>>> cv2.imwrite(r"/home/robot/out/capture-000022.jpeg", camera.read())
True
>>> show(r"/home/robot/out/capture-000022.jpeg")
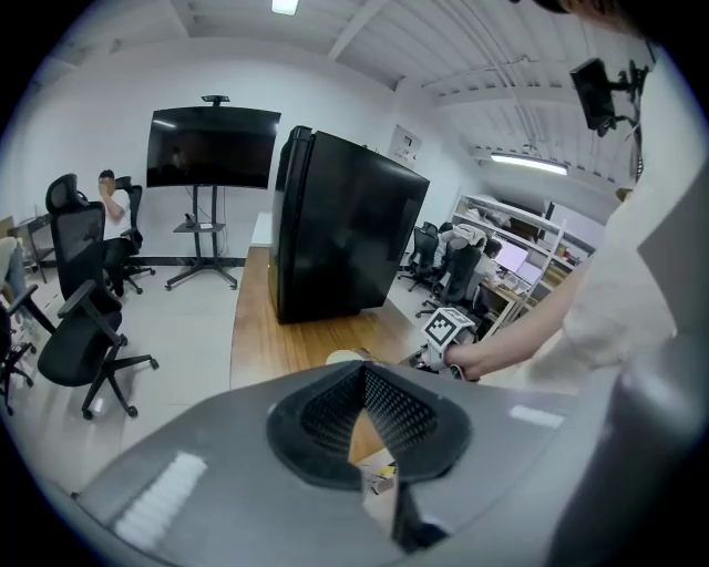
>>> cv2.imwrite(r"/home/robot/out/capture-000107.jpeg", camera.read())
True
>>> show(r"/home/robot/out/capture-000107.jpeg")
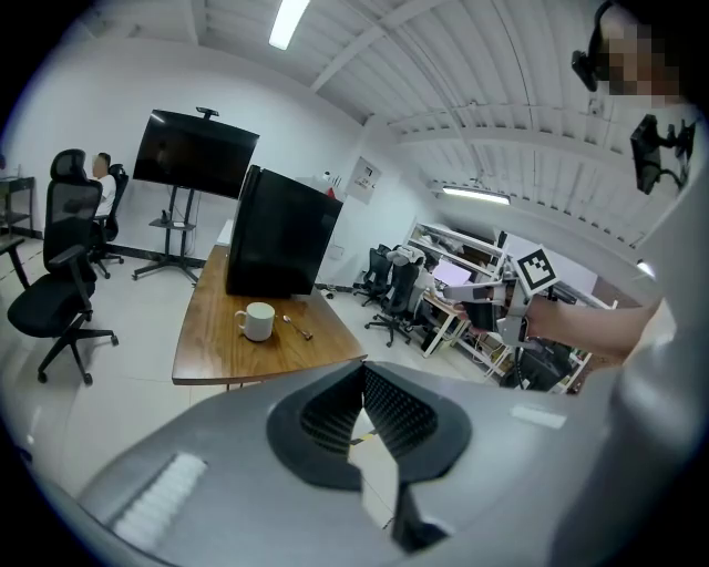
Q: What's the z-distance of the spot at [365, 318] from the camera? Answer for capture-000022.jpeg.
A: around 0.58 meters
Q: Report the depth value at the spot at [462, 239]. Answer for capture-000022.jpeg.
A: around 1.39 meters
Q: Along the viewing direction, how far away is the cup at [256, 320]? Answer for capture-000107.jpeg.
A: around 0.41 meters
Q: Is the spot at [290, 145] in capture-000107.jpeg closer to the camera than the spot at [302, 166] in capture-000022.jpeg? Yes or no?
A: no
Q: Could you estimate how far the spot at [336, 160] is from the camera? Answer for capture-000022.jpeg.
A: around 0.29 meters
